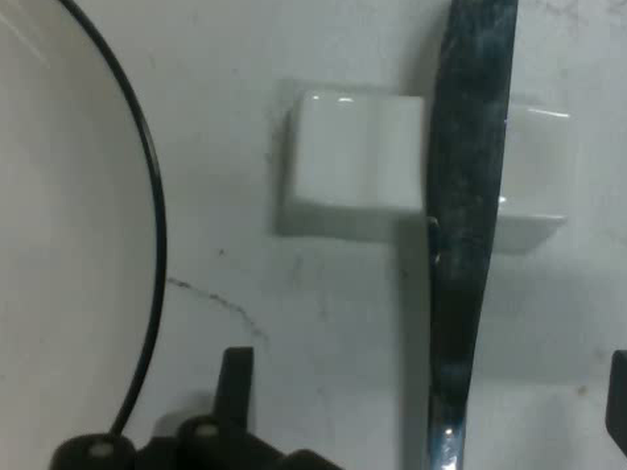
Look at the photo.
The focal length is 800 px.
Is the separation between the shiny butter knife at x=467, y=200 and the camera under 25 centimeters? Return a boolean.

True

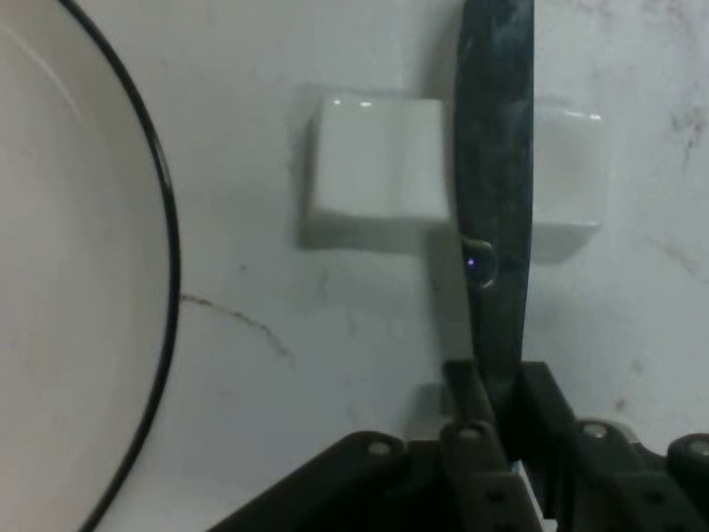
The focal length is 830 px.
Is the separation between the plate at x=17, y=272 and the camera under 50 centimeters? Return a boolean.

True

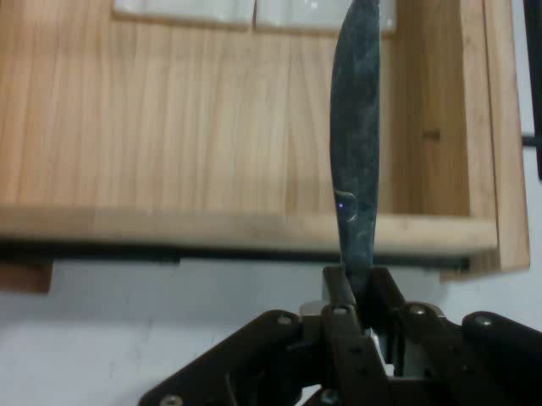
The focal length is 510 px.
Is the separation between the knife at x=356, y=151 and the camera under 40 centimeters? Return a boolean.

True

